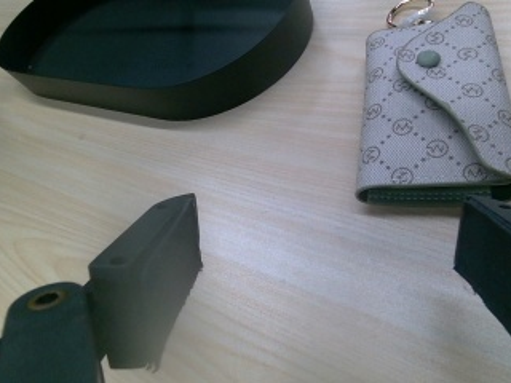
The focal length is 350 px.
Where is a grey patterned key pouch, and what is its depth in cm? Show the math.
Position in the image: (441, 155)
Opposite edges: (363, 113), (507, 99)
Apparent span = sqrt((507 - 363)**2 + (113 - 99)**2) = 145 px
True span ~ 6.0 cm
Distance = focal length * true span / apparent span = 350 * 6.0 / 145 = 14.5 cm
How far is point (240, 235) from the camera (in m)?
0.171
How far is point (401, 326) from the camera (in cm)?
13.1
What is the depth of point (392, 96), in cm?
16.1
